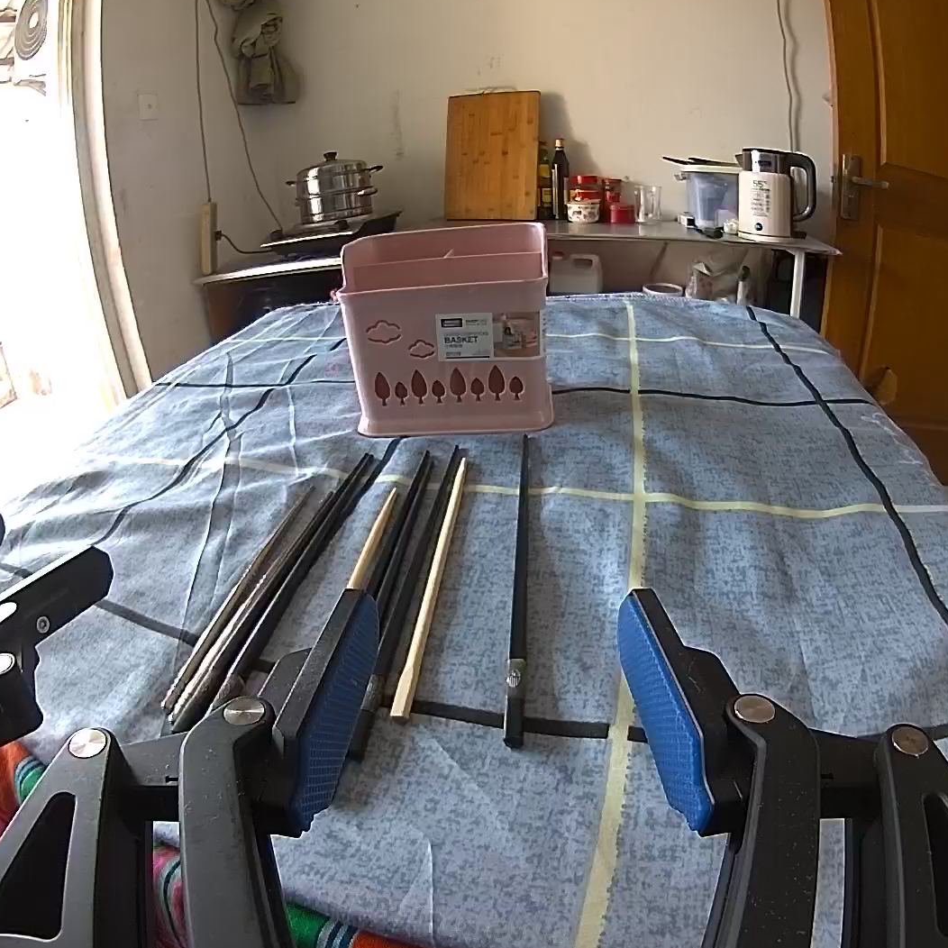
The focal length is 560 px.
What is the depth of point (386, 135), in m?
1.646
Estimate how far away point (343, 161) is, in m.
1.440
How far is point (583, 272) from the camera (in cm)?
161.5
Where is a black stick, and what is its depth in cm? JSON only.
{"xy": [515, 682], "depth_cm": 20.7}
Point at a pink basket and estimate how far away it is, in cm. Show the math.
Location: (440, 307)
Endpoints: (346, 334), (541, 325)
Apparent span = sqrt((541 - 346)^2 + (334 - 325)^2) = 195 px
Physical span: about 13.7 cm
Distance = focal length * physical span / apparent span = 560 * 13.7 / 195 = 39.3 cm
